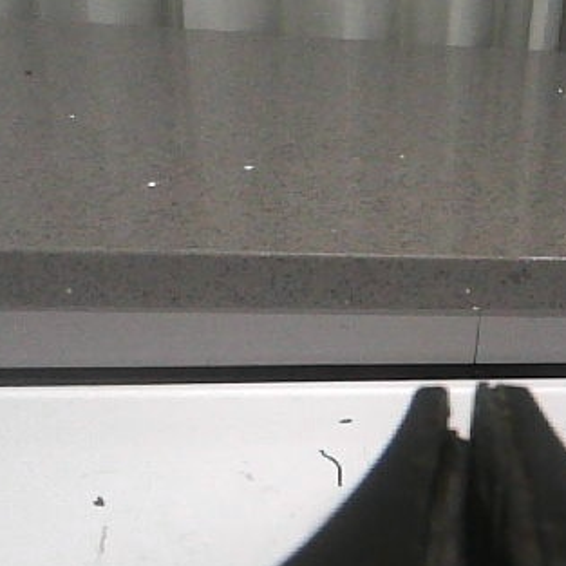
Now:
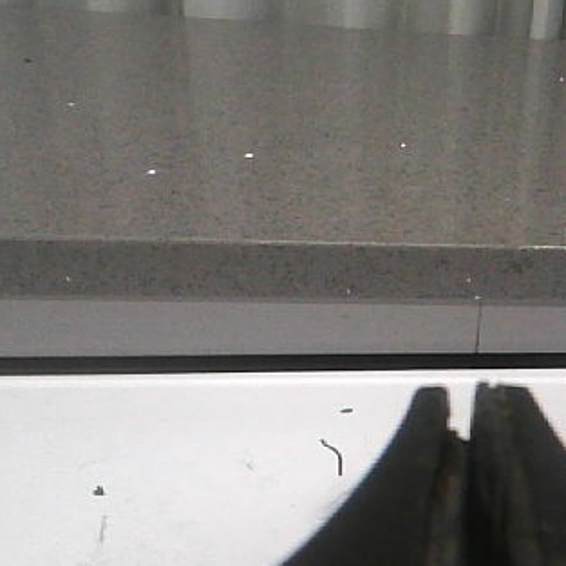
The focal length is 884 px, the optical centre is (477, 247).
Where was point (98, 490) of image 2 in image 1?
[98, 501]
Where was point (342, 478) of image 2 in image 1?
[342, 488]
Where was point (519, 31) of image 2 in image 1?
[518, 42]
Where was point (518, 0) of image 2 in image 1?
[516, 12]
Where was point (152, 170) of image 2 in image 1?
[152, 183]
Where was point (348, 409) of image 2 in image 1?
[347, 420]
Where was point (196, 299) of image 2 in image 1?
[196, 310]
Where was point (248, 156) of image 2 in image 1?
[248, 168]
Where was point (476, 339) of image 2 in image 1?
[475, 349]
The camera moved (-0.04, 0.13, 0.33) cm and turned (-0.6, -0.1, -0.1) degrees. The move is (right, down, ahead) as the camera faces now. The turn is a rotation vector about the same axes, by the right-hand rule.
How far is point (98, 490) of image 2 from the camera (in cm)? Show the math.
In image 1: (98, 501)
Lens distortion: small
Corrected for the turn = (98, 501) rotated by (0.6, 0.1, 0.1) degrees = (101, 490)
Parallax in x = 101 - 98 = 3 px, too small to triangulate
Depth ≈ 48.0 cm
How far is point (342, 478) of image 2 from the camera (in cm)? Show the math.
In image 1: (342, 488)
Lens distortion: small
Corrected for the turn = (342, 488) rotated by (0.6, 0.1, 0.1) degrees = (344, 478)
Parallax in x = 344 - 342 = 2 px, too small to triangulate
Depth ≈ 50.3 cm
